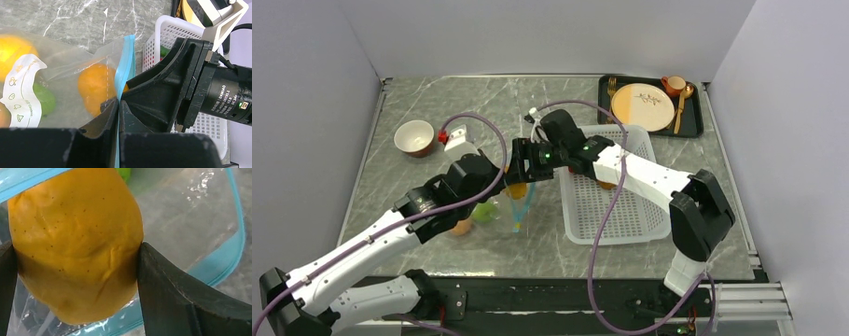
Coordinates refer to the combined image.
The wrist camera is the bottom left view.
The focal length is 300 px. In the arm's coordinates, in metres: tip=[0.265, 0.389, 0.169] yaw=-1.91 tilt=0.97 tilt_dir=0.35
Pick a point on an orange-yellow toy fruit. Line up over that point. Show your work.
Orange-yellow toy fruit: at (76, 244)
Where the gripper would land: (76, 247)
Error right in the picture ≈ 0.018 m
Error up in the picture ≈ 0.009 m
Picture right, in the arm's axes = (cos(yaw), sin(yaw)) = (cos(-1.91), sin(-1.91)) = (-0.333, -0.943)
Picture up, in the arm's axes = (-sin(yaw), cos(yaw)) = (0.943, -0.333)
Move = error right * picture right + error up * picture up = 0.018 * (-0.333, -0.943) + 0.009 * (0.943, -0.333) = (0.002, -0.020) m
Target = tip + move = (0.265, 0.389) + (0.002, -0.020) = (0.267, 0.369) m
Length of the move = sqrt(0.002^2 + (-0.020)^2) = 0.02010 m
Lined up before moving (within 0.02 m)? 0.02010 >= 0.02, so no
